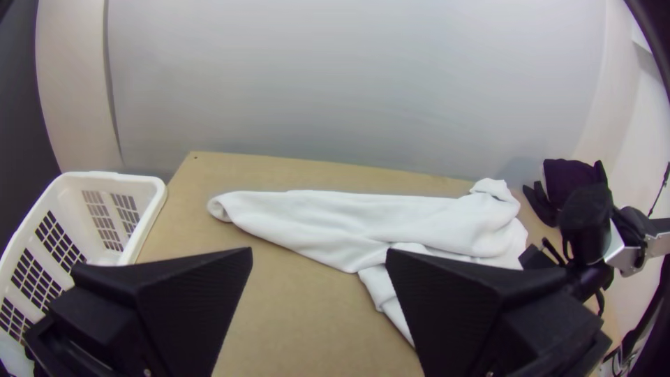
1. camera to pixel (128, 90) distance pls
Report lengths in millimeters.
About 492 mm
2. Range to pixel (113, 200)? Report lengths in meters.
About 0.390 m
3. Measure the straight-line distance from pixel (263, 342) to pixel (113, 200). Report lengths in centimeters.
About 45.2 cm
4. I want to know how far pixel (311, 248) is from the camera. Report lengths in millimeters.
About 321 mm
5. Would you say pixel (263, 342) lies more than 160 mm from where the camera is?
Yes
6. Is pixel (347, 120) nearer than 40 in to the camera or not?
Yes
